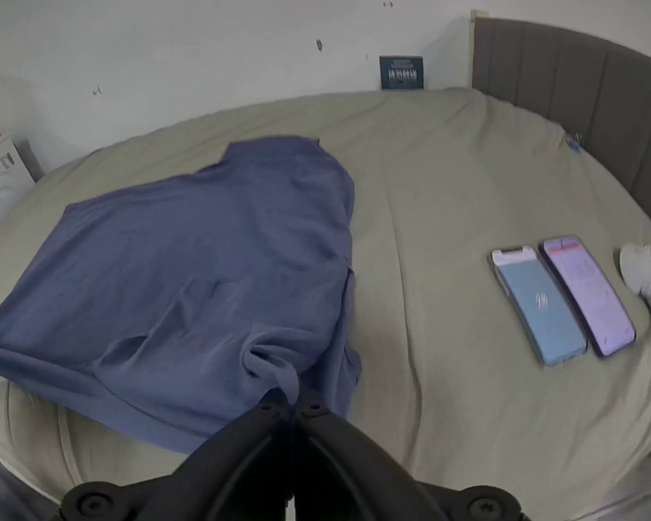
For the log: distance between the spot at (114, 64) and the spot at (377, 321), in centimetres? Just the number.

139.2

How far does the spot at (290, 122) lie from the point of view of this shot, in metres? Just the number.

0.651

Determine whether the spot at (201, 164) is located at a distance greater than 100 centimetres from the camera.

no

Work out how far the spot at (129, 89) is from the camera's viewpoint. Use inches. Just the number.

34.4

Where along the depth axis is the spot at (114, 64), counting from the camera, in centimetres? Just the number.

77.9

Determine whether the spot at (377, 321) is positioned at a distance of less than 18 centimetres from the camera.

no

